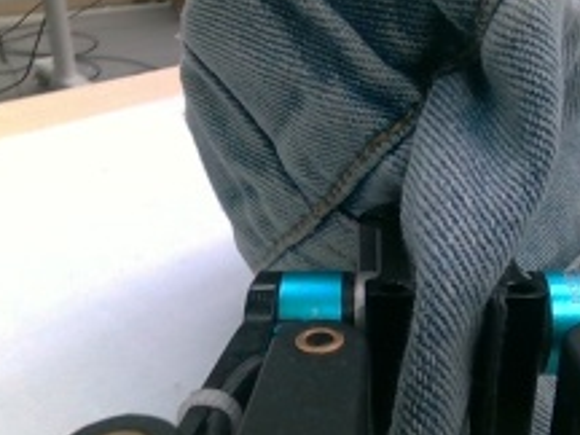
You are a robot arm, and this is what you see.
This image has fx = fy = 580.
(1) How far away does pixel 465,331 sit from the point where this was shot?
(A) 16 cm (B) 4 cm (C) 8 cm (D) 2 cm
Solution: (C) 8 cm
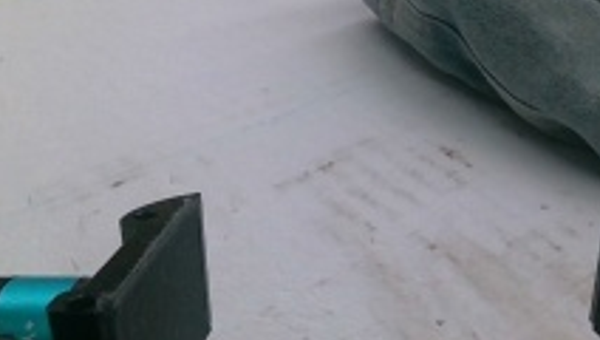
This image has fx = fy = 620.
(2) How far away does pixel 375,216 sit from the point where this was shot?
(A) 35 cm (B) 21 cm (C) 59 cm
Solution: (B) 21 cm
